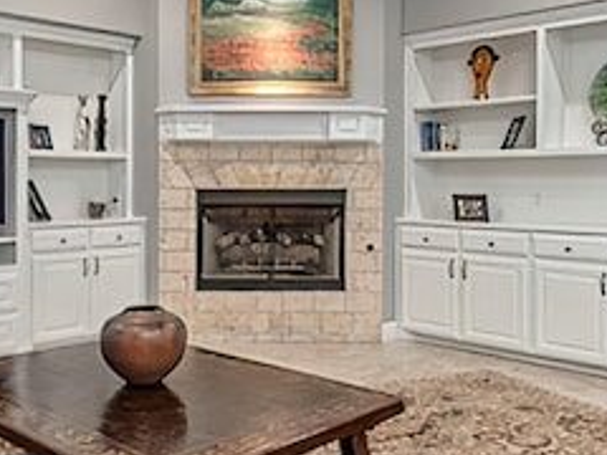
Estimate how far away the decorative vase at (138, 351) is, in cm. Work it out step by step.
Endpoints: (99, 346), (187, 346)
Physical size ≈ 27.6 cm
Size in the image = 187 - 99 = 88 px
Focal length ≈ 780 px
Distance = focal length * physical size / size in the image = 780 * 27.6 / 88 = 244.6 cm
